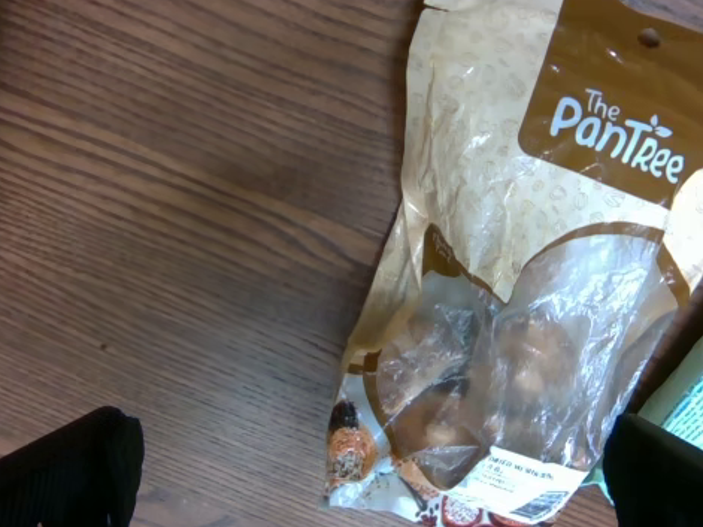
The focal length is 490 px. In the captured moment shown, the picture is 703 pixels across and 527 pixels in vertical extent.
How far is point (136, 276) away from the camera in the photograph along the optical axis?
222 mm

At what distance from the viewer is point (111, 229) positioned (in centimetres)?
21.8

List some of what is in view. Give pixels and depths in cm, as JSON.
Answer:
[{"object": "tan snack pouch", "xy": [557, 296], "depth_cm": 17.3}]

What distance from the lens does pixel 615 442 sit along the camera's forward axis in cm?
9.1

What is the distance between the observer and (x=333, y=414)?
19.6 centimetres

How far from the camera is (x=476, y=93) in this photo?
157mm

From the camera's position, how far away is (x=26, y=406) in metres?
0.244

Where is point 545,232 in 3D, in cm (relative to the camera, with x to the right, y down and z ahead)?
(6.7, -1.1, 16.6)

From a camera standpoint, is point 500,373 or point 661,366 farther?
point 661,366

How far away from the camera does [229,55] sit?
0.196m

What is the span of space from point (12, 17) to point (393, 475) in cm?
24.3

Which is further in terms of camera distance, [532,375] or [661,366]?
[661,366]

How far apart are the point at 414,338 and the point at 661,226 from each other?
98 millimetres

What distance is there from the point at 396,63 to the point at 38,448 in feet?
0.562

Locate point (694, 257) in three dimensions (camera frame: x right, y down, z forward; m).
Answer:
(0.131, -0.002, 0.180)

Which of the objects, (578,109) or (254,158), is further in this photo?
(254,158)

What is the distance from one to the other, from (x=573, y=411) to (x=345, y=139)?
140mm

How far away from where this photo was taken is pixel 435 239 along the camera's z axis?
0.618 feet
